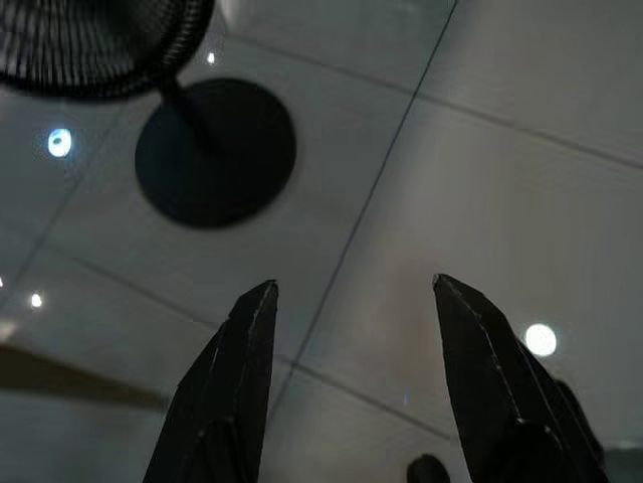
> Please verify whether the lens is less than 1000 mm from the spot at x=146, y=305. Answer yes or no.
Yes.
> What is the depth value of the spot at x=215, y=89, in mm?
857
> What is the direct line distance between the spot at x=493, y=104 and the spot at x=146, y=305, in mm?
770
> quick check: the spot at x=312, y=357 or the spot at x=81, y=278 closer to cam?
spot at x=312, y=357
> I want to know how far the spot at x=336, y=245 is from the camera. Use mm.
753
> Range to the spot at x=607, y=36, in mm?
818
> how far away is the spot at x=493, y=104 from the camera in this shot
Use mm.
789
